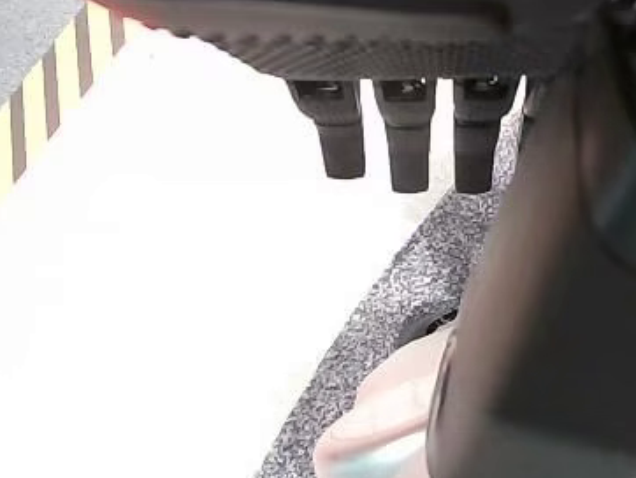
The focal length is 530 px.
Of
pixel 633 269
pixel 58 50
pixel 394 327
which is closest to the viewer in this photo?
pixel 633 269

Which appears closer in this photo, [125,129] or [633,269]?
[633,269]

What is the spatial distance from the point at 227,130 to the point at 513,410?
553mm

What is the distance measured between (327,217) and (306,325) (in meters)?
0.113

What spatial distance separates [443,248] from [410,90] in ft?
1.315

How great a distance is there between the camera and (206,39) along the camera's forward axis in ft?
0.240

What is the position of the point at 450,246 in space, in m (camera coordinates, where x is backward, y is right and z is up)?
(-0.522, 0.133, -0.009)

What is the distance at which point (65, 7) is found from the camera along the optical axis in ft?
2.234

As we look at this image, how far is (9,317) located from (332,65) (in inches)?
25.93

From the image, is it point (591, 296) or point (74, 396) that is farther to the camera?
point (74, 396)

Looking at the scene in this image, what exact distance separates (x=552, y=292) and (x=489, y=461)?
0.173 feet

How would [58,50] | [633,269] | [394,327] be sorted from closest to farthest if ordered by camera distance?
[633,269], [394,327], [58,50]

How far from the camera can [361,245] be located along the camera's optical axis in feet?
1.797

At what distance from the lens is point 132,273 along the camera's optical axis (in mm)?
616

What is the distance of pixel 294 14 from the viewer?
6.4cm

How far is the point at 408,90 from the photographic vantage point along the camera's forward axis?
0.459ft

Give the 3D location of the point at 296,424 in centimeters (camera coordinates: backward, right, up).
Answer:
(-54.2, -1.9, -18.0)

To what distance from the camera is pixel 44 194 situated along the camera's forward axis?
658 millimetres

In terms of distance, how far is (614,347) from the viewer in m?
0.071

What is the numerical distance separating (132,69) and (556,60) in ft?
2.141

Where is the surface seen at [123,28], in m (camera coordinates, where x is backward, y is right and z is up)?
(-0.660, -0.218, 0.243)

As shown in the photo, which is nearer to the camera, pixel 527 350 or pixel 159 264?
pixel 527 350

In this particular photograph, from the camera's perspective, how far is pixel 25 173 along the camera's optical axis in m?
0.669
